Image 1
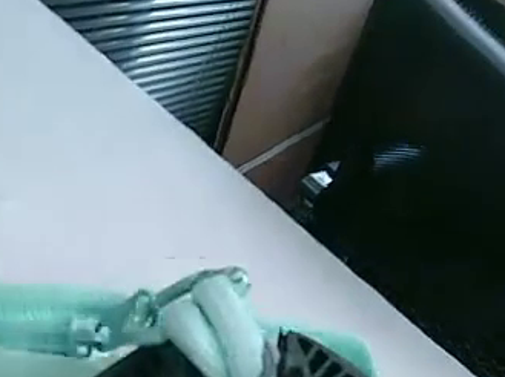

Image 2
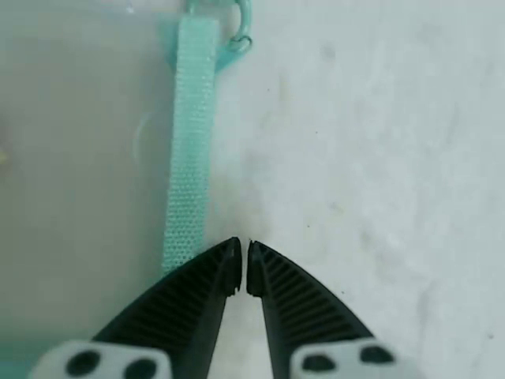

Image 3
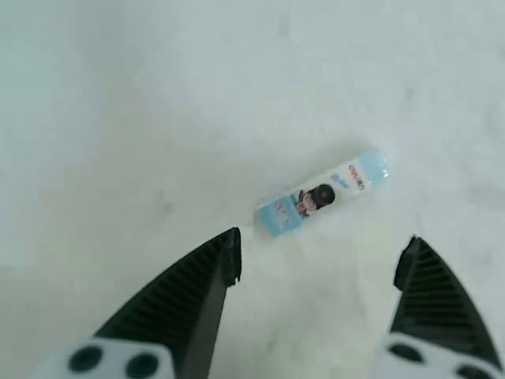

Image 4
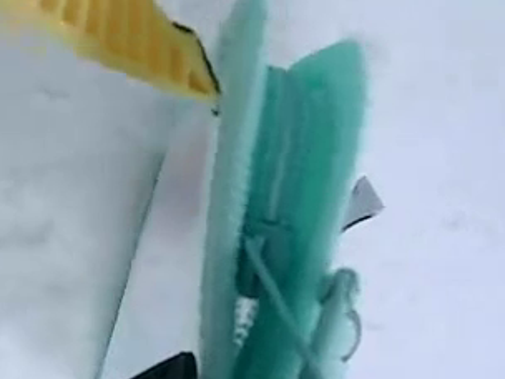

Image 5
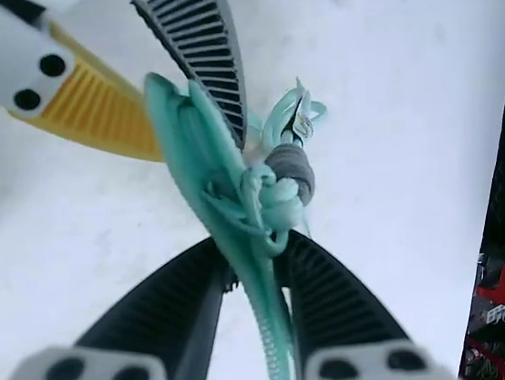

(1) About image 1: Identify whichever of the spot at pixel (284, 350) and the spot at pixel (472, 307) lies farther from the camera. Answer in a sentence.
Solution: In terms of distance to the camera, between the spot at pixel (284, 350) and the spot at pixel (472, 307) the larger belongs to the spot at pixel (472, 307).
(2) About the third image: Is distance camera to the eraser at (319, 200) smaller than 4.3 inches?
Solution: No.
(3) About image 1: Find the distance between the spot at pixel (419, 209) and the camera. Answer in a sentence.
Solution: From where the picture was taken, the spot at pixel (419, 209) is about 27.1 inches away.
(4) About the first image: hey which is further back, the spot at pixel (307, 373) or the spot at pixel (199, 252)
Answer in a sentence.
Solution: Of the spot at pixel (307, 373) and the spot at pixel (199, 252), the one with the larger depth is the spot at pixel (199, 252).
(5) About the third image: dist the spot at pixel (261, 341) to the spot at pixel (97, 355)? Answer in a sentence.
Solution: Taking depth into account, the spot at pixel (261, 341) and the spot at pixel (97, 355) are 5.4 inches apart.
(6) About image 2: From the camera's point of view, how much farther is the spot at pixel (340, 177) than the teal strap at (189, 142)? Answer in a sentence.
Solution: The depth of the spot at pixel (340, 177) exceeds that of the teal strap at (189, 142) by 0.9 inches.
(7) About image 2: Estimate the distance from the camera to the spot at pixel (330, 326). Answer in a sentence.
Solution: The range from the camera to the spot at pixel (330, 326) is 3.5 inches.
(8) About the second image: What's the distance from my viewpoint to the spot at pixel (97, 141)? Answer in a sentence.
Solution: The camera is separated from the spot at pixel (97, 141) by 5.4 inches.
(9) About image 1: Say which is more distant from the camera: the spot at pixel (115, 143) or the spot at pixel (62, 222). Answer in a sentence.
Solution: Between the spot at pixel (62, 222) and the spot at pixel (115, 143), the one that lies farther from the camera is the spot at pixel (115, 143).
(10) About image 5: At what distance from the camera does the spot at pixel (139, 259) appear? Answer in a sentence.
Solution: From where the picture was taken, the spot at pixel (139, 259) is about 11.4 inches away.
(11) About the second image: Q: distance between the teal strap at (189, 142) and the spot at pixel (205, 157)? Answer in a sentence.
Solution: The straight-line distance between the teal strap at (189, 142) and the spot at pixel (205, 157) is 0.3 inches.
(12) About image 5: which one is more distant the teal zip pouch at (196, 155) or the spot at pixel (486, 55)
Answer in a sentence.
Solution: Out of the teal zip pouch at (196, 155) and the spot at pixel (486, 55), the one further from the camera is the spot at pixel (486, 55).
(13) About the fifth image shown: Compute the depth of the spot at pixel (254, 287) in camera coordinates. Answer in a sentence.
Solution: The image puts the spot at pixel (254, 287) at a depth of 4.8 inches.
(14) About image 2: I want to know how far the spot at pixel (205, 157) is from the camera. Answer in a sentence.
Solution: The spot at pixel (205, 157) is at a depth of 4.9 inches.
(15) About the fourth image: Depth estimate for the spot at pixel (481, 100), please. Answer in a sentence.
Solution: As far as I can tell, the spot at pixel (481, 100) is 14.9 inches from the camera.
